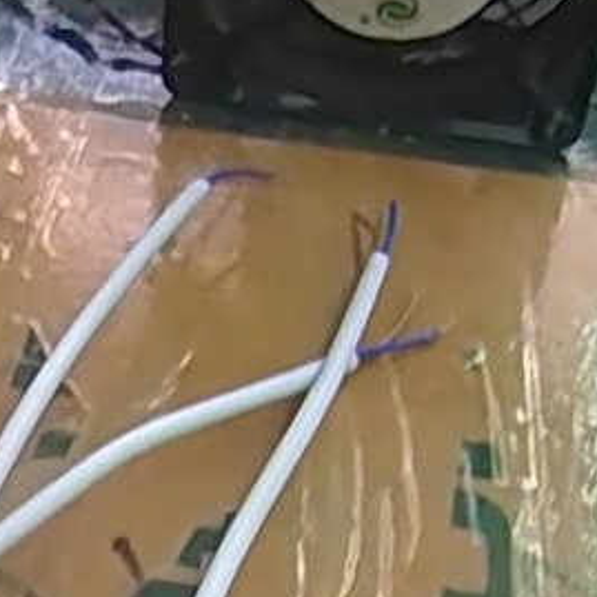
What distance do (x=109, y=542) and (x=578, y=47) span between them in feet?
0.67

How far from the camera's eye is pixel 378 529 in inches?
10.87

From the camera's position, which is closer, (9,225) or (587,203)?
(9,225)

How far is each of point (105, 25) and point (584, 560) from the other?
0.22 meters

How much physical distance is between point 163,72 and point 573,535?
182 millimetres

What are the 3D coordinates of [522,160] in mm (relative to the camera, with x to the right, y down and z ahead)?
(61, -38, 381)

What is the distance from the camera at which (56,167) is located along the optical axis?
0.36 m

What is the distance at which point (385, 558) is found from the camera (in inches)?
10.67

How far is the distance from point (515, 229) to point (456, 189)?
2.2cm

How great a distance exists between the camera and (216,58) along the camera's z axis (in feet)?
1.26

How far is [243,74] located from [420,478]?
0.15 metres

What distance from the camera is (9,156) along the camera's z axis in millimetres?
360

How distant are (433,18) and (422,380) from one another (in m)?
0.11

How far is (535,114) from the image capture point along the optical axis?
38.5 cm

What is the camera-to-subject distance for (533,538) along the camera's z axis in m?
0.28

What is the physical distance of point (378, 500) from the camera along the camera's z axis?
0.926ft

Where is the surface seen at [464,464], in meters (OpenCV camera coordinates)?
(0.035, 0.035, 0.291)

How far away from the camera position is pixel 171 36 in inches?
14.93

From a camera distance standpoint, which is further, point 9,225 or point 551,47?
point 551,47

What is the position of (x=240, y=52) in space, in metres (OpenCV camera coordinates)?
(-0.017, -0.071, 0.385)
